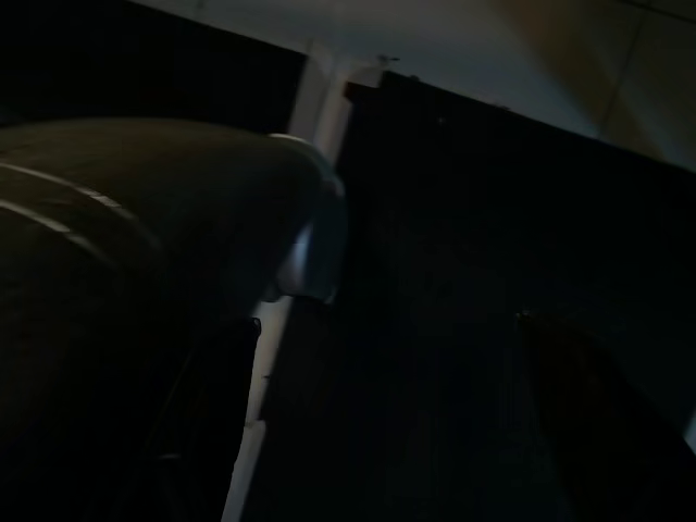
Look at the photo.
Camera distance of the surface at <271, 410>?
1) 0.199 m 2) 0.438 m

2)

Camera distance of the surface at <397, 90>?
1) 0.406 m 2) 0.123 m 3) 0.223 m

1)

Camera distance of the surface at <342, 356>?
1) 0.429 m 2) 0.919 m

1)

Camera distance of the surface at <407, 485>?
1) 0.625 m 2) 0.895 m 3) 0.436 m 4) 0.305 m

3)

